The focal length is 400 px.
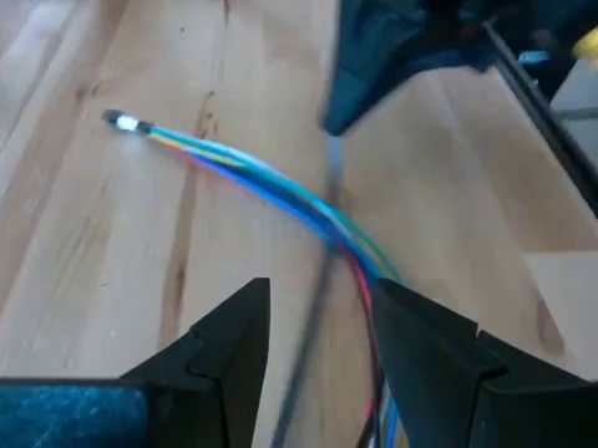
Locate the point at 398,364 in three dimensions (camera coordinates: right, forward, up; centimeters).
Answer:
(2.1, 8.8, -3.0)

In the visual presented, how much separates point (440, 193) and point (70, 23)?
0.36 metres

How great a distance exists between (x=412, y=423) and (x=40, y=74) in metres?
0.36

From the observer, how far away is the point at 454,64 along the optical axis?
23.5 cm

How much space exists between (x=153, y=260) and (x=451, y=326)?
0.17 m

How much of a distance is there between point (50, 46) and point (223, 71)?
0.16 m

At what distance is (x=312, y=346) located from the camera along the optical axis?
0.18 metres

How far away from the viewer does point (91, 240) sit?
0.21 metres

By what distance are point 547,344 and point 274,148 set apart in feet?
0.60

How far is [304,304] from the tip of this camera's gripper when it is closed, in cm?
8.9

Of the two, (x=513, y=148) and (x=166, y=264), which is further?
(x=513, y=148)

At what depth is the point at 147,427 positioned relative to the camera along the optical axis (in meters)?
0.03

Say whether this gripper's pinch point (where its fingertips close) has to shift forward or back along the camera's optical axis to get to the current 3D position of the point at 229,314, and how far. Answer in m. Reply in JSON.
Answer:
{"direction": "back", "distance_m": 0.031}

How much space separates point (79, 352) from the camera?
0.18 m

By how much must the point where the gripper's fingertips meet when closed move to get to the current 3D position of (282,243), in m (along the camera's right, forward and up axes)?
(-0.015, 0.109, 0.010)

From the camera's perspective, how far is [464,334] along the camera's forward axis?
0.07 m

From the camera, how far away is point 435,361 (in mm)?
72

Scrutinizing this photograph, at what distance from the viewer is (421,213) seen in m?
0.23

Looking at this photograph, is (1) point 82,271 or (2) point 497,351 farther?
(1) point 82,271

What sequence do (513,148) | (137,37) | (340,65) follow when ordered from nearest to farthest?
(340,65), (513,148), (137,37)

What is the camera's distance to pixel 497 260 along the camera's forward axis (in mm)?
215

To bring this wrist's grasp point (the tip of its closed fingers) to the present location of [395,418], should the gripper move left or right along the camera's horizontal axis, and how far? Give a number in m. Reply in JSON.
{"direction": "right", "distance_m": 0.034}

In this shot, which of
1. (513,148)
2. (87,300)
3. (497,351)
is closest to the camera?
(497,351)

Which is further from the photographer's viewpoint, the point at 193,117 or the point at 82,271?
the point at 193,117

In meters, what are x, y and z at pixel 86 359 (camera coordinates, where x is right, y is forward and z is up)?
(-0.096, 0.176, -0.061)

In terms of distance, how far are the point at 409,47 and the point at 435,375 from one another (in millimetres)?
182

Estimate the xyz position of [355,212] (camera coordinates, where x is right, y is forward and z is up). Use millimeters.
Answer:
(32, 233, 7)
